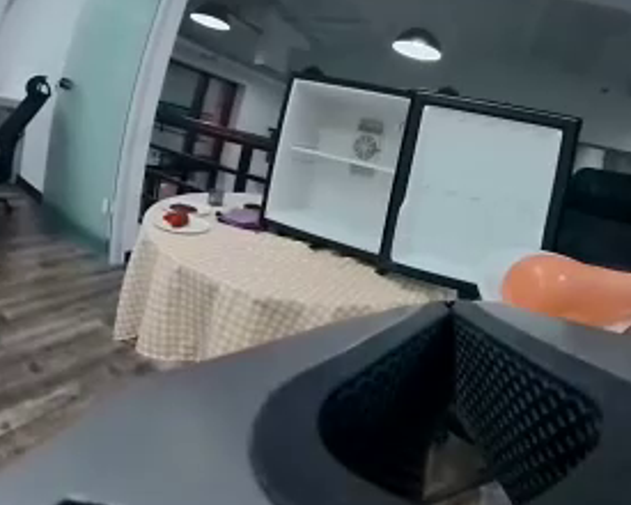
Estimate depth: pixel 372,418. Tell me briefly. Somewhere near 0.087 m.
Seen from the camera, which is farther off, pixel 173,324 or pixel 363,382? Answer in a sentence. Pixel 173,324 is farther.
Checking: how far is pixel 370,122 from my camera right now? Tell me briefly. Around 0.965 m.
